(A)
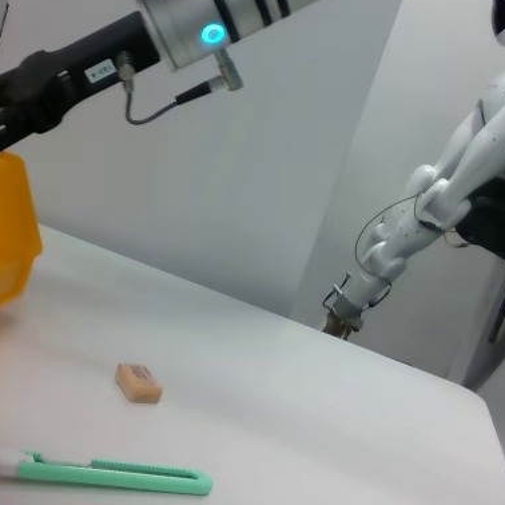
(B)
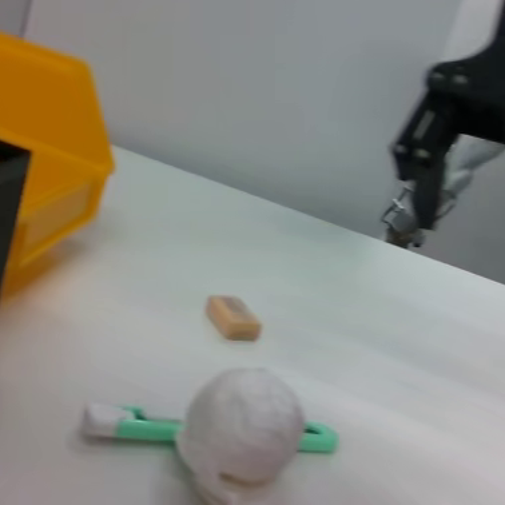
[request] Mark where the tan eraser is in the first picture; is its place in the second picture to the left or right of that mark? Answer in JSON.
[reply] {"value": "right"}
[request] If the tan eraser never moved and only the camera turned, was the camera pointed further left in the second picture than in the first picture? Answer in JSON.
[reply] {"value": "yes"}
